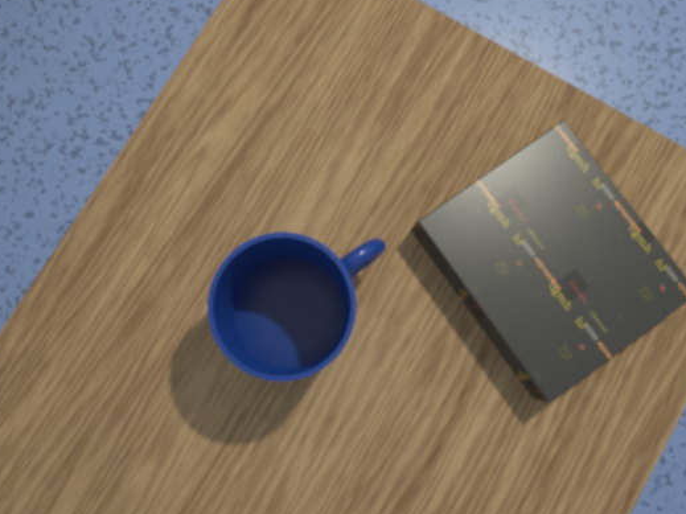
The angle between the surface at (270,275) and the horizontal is 0 degrees.
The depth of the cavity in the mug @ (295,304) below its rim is 0.084 metres.
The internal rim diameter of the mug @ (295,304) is 0.075 metres.
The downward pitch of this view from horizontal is 82 degrees.
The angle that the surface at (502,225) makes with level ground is 0 degrees.
